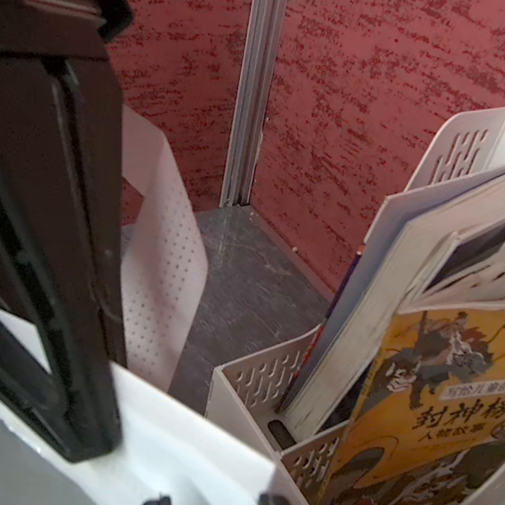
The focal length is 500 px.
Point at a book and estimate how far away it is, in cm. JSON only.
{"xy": [493, 202], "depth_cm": 33.0}
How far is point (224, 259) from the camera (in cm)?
66.1
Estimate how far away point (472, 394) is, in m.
0.307
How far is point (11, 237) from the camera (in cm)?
9.3
